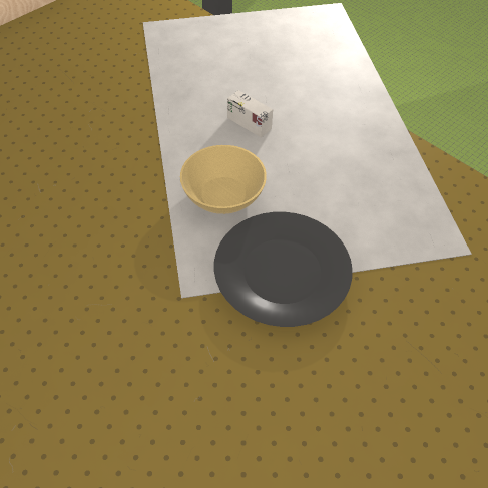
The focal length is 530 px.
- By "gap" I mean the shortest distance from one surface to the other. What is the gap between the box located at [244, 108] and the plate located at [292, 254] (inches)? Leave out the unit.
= 6.6
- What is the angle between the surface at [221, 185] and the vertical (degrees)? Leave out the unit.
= 89
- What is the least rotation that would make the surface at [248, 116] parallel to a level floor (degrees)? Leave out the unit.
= 89
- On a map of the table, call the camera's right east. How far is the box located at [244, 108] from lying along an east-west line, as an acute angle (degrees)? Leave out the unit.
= 41
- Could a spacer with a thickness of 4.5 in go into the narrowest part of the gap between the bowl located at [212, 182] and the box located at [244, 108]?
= No
